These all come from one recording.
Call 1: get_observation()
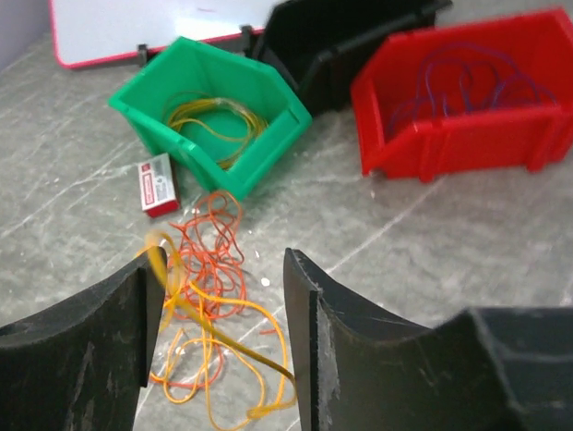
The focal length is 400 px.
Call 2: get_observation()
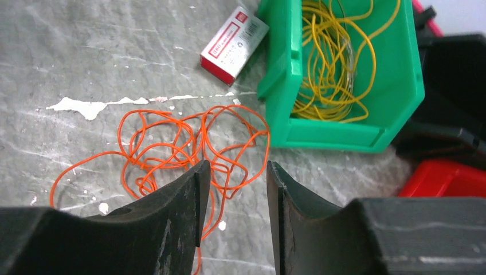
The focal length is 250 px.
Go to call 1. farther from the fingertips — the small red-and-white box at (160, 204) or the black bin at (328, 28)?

the black bin

